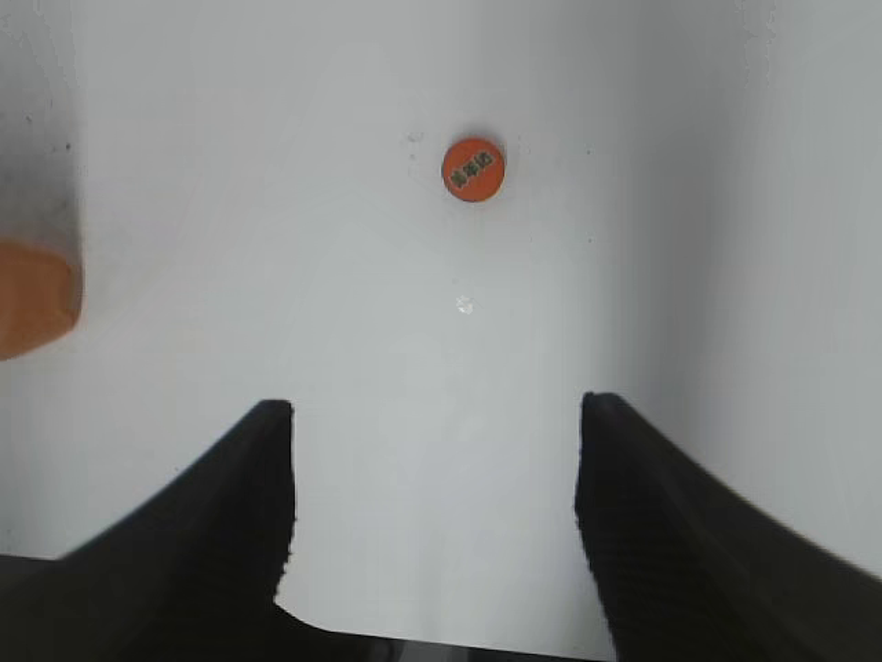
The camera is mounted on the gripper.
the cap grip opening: 3 centimetres
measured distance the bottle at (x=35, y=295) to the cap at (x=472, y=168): 22 centimetres
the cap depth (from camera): 30 centimetres
